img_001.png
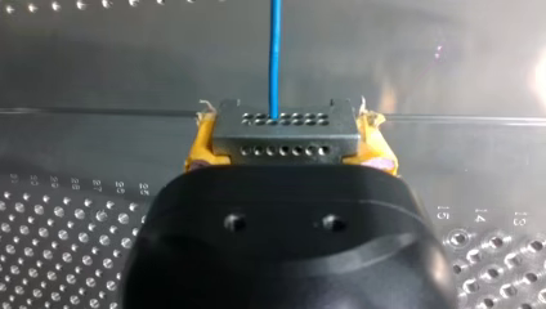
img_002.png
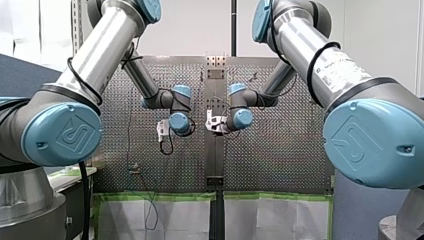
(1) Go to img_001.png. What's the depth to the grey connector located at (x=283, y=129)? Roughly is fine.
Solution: Approx. 13 centimetres.
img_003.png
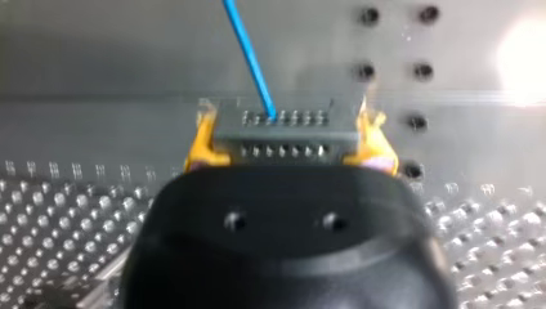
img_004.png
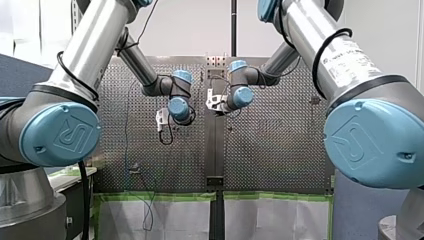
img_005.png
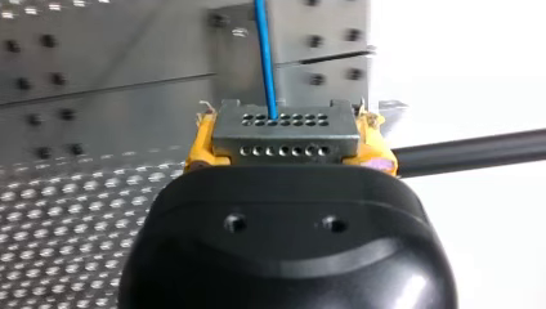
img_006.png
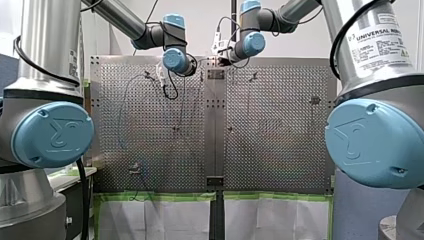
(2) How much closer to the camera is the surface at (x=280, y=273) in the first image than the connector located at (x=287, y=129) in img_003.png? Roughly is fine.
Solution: 6 centimetres.
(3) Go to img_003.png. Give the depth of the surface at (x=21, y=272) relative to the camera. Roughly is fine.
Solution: Approx. 33 centimetres.
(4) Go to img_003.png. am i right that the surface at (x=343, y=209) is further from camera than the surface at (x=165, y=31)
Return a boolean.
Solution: False
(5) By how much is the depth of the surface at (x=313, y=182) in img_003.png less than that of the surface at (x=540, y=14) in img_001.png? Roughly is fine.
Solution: 10 centimetres.
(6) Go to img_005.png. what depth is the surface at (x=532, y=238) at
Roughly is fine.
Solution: Approx. 40 centimetres.
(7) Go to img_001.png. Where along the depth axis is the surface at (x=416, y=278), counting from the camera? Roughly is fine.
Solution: Approx. 7 centimetres.
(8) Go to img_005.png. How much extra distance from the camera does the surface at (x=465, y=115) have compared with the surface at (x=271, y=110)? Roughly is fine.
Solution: Approx. 21 centimetres.
